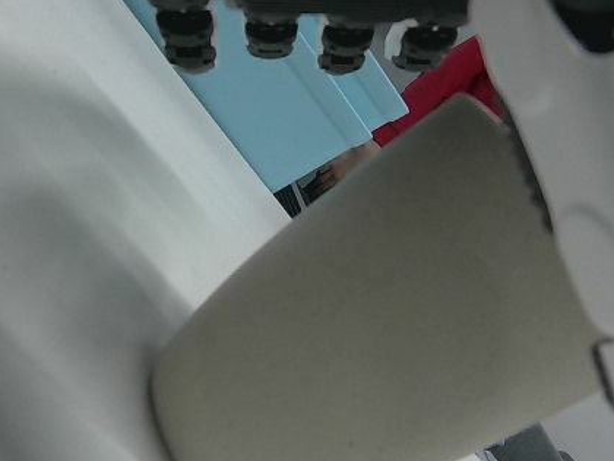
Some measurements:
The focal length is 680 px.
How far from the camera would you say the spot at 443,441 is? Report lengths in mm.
Approx. 150 mm
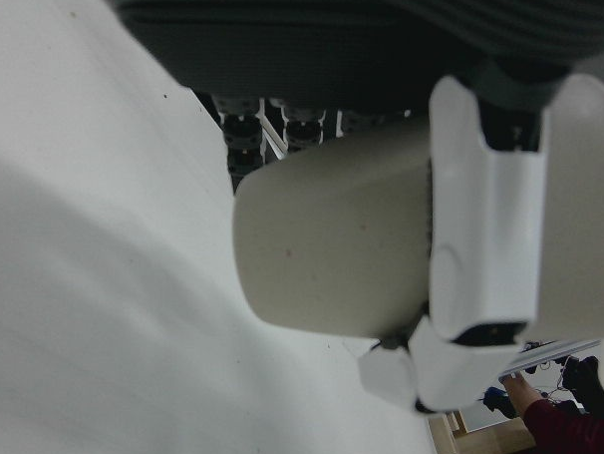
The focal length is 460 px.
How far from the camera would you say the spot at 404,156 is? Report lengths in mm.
Approx. 103 mm
